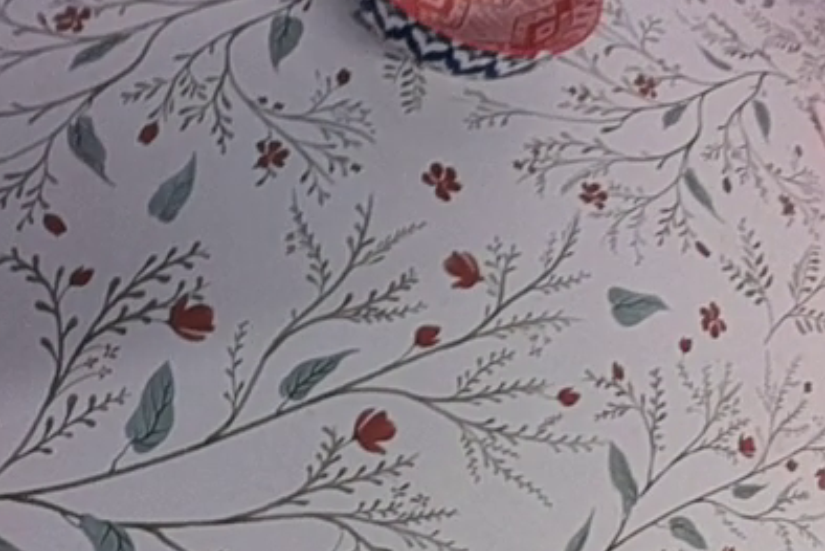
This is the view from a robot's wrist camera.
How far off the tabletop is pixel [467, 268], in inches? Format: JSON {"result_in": 0.0}
